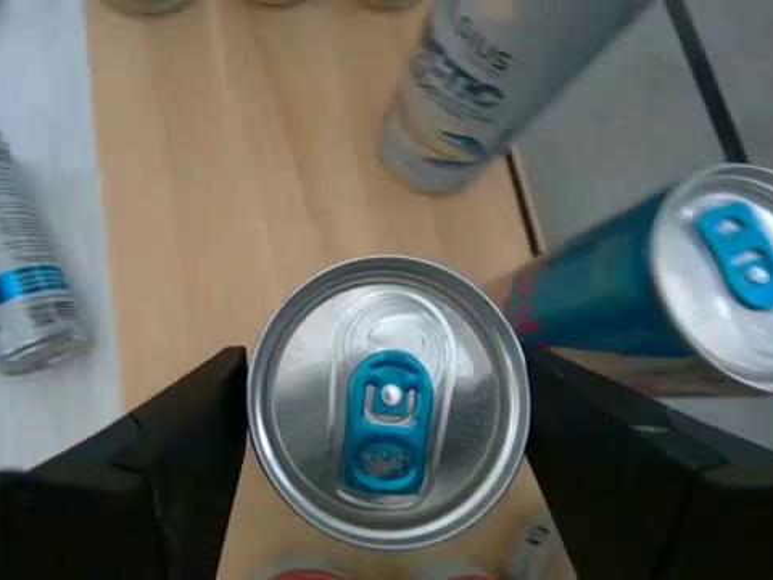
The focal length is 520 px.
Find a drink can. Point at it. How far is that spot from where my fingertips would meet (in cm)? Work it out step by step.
Where the fingertips would meet: pixel (375, 379), depth ≈ 10.9 cm
Drink can: pixel (688, 298), depth ≈ 10.8 cm
Forward = object depth - fingertip depth = 10.8 - 10.9 = -0.1 cm
Right of the fingertips ≈ 6.6 cm
Down from the fingertips ≈ -1.7 cm
Total distance = √(forward² + right² + down²) = √((-0.1)² + 6.6² + (-1.7)²) = 6.8 cm
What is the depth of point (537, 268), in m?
0.164
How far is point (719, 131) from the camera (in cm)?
136.2
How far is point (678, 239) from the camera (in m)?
0.112
